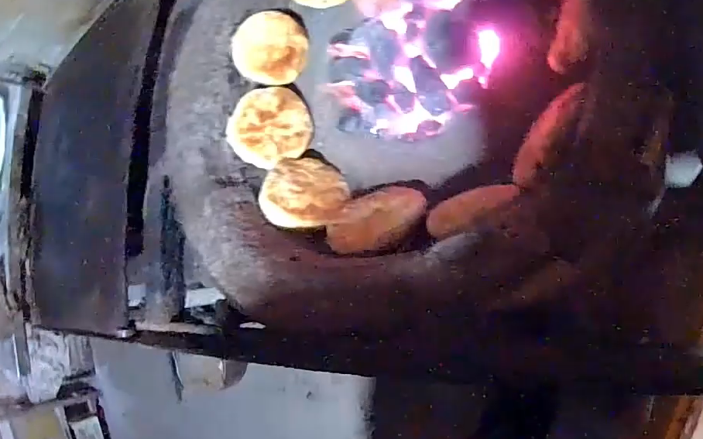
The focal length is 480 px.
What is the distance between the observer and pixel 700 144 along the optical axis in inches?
9.78

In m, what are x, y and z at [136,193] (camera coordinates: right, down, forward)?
(-0.286, -0.044, 0.588)

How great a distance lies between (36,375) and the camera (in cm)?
178.8

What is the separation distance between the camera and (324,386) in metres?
1.24

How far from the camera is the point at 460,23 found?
1.583 ft

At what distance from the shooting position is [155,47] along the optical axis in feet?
2.04

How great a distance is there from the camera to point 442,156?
50.4 cm

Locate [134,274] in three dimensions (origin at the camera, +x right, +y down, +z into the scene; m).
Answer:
(-0.286, 0.061, 0.575)

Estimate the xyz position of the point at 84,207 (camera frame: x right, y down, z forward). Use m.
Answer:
(-0.438, -0.037, 0.691)

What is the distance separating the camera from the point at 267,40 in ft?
1.90

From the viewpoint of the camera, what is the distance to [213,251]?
1.573 feet

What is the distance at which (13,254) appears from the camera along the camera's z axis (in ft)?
2.98
